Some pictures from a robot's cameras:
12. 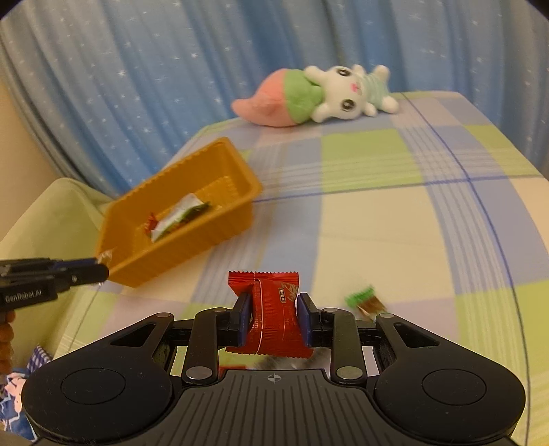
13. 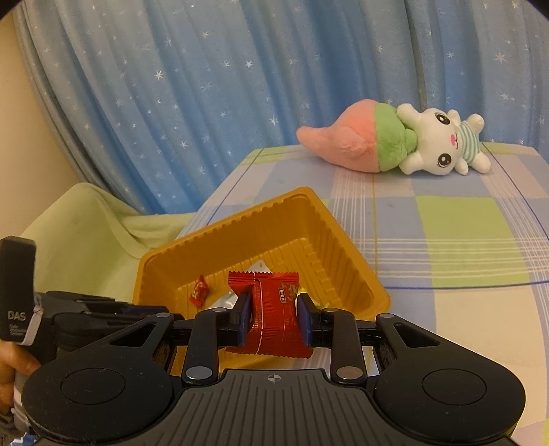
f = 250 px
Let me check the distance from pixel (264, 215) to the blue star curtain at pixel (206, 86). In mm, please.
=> 548 millimetres.
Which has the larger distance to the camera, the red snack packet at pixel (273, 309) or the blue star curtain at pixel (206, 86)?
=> The blue star curtain.
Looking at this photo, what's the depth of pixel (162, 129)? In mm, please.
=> 873 millimetres.
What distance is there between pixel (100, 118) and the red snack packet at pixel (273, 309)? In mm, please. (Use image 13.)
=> 1210 millimetres.
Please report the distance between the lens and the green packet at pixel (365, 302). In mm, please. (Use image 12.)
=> 216 millimetres.
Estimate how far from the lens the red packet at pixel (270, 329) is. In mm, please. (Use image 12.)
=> 123 millimetres.
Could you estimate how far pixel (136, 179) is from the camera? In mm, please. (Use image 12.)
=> 1111 millimetres.
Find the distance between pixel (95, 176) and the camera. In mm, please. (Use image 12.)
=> 1076 millimetres.
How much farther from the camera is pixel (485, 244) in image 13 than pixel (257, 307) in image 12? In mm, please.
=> 132 millimetres.
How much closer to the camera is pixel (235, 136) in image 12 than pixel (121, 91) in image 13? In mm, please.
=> 134 millimetres.
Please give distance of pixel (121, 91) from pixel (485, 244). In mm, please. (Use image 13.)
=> 1155 millimetres.
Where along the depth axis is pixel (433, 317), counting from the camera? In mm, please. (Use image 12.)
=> 193 millimetres.
